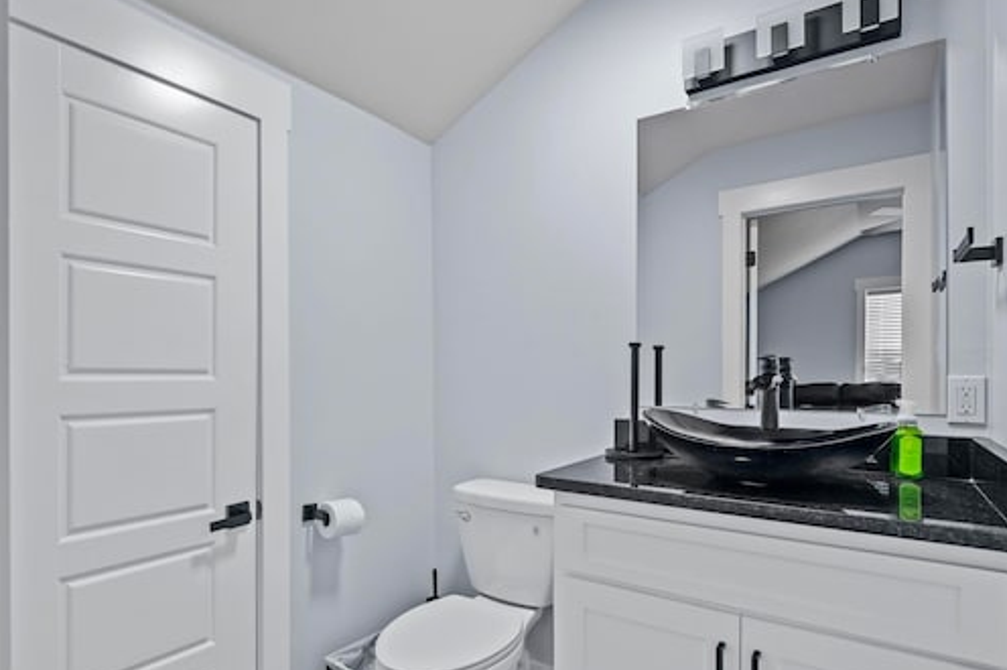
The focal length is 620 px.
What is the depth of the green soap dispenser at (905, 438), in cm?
147.6
